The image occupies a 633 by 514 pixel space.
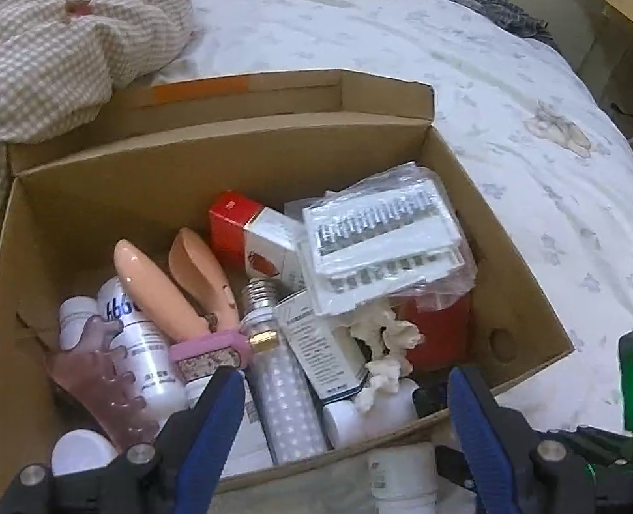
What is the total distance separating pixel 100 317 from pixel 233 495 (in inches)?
5.17

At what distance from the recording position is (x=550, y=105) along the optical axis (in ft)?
1.73

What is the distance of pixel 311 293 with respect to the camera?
0.713ft

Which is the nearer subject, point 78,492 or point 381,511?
point 78,492

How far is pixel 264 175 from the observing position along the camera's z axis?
0.26 meters

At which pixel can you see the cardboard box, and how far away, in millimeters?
(102, 224), 240 millimeters

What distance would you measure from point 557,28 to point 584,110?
0.56 m

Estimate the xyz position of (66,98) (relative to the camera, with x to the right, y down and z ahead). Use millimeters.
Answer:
(-173, -109, 222)

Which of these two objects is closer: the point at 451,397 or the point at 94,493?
the point at 94,493

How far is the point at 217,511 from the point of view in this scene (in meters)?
0.19

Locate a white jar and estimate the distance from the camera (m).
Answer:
(402, 485), 0.193 m

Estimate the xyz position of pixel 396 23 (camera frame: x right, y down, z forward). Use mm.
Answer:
(136, -421, 624)

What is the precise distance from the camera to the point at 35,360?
0.580 ft

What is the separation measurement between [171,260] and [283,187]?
0.298 ft

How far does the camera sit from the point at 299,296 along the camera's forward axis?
0.724ft

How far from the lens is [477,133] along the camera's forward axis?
43.9 centimetres

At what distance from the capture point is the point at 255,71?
448 mm

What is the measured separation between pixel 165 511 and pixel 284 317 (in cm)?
16.3
